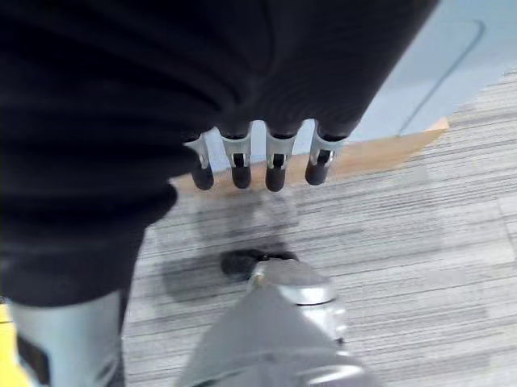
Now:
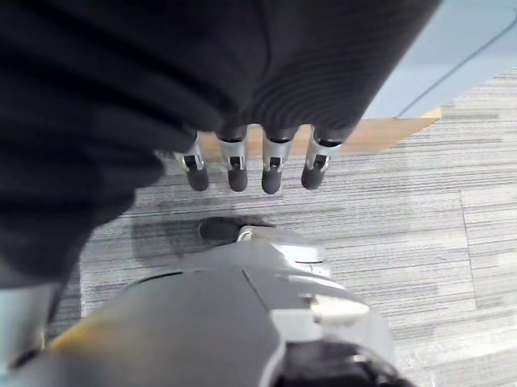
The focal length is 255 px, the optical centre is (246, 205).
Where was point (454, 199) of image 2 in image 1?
[491, 208]
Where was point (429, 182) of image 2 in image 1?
[458, 193]
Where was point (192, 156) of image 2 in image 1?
moved
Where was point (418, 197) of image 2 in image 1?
[448, 210]
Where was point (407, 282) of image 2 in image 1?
[449, 305]
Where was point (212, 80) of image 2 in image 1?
on the gripper
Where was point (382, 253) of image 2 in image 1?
[415, 274]
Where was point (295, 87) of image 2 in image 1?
on the gripper
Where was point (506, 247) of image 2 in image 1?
out of view
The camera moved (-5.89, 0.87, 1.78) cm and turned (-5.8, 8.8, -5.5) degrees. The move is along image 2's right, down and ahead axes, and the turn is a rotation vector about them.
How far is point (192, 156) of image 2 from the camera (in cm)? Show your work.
In image 1: it moved, so can't triangulate
Estimated depth ≈ 15.9 cm
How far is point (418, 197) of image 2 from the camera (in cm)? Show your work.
In image 1: (448, 210)
Lens distortion: small
With the camera's turn undone = (448, 210) rotated by (5.8, -8.8, 5.5) degrees = (391, 201)
Parallax in x = 391 - 418 = -27 px
Pixels from centre = 391 - 246 = 145 px
Depth = (focal length · move right - pixels from centre · move ahead) / parallax = (255 · (-5.89) - 145 · 1.78) / (-27) = (-1501.95 - 258.1) / (-27) = -1760.05 / (-27) = 65.2 cm
